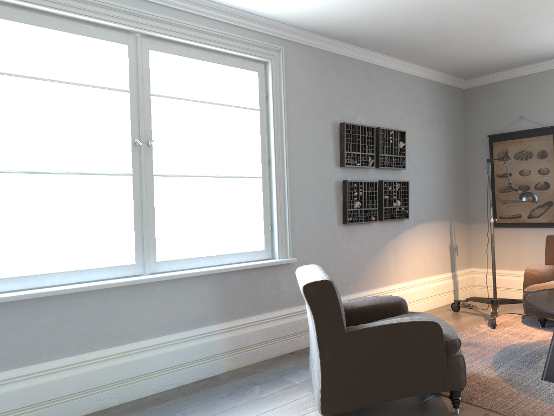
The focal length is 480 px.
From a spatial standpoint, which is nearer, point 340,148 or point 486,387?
point 486,387

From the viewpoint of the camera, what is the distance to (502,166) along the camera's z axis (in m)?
5.78

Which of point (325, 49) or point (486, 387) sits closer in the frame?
point (486, 387)

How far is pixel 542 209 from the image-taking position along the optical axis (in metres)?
5.47

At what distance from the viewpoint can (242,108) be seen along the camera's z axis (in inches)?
152

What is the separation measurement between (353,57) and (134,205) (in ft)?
8.80

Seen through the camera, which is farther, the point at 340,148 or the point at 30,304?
the point at 340,148

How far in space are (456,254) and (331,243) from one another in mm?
2271

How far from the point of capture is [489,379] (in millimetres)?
3162

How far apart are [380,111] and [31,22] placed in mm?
3319

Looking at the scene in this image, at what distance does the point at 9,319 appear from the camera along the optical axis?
8.76 ft

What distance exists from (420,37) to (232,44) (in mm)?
1856

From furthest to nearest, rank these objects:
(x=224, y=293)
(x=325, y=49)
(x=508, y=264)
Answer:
(x=508, y=264)
(x=325, y=49)
(x=224, y=293)

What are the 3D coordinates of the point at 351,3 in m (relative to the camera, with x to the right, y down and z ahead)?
(0.57, -1.54, 3.67)

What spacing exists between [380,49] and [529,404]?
3382mm

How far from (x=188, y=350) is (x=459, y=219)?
400 centimetres

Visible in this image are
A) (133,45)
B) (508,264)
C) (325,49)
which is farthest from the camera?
(508,264)

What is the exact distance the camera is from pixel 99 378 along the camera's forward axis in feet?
9.65

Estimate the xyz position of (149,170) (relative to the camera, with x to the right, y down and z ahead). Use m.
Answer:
(-0.88, -0.24, 3.30)

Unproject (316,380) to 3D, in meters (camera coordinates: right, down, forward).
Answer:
(0.23, 1.02, 2.78)

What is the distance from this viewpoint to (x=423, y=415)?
8.85 feet

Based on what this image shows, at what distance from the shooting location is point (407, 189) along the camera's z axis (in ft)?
16.9

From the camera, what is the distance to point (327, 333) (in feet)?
8.61
